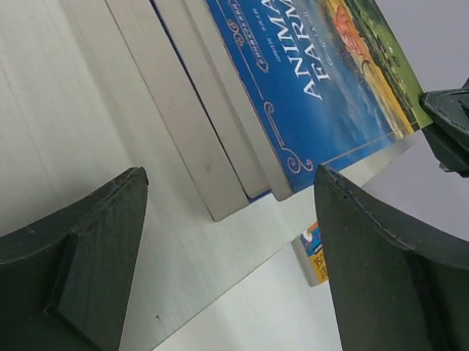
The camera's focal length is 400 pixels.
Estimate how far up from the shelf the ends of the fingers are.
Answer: I'd estimate 1.6 in.
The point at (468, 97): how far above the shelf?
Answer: Its height is 3.2 in.
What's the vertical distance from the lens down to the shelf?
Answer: It's 5.5 in up.
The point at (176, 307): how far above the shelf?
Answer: It's 0.0 in up.
